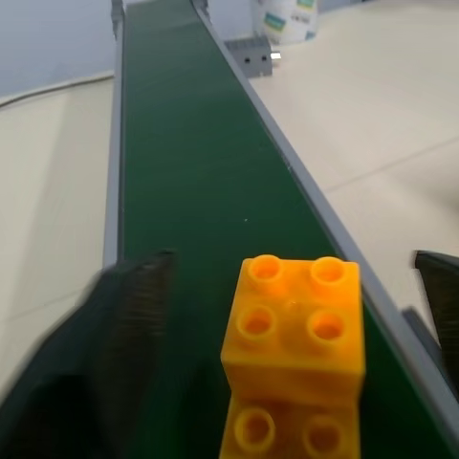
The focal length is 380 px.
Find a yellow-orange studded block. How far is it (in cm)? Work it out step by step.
Position in the image: (295, 324)
Edges: (291, 403), (296, 260)
Span in the image = sqrt((296 - 291)^2 + (403 - 260)^2) = 143 px
Real span ≈ 3.4 cm
Distance from the camera = focal length * real span / span in the image = 380 * 3.4 / 143 = 9.0 cm
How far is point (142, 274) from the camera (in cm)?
8.6
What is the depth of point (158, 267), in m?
0.094
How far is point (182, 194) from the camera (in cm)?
16.5
